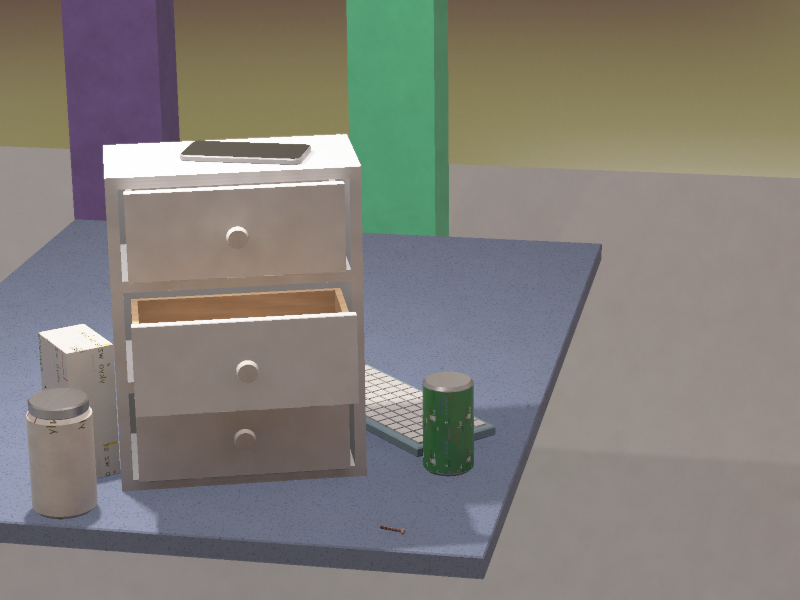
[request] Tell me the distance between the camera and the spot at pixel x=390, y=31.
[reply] approx. 4.8 m
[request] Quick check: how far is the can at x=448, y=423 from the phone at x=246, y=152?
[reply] approx. 0.4 m
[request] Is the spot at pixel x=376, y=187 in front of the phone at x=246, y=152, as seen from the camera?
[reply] no
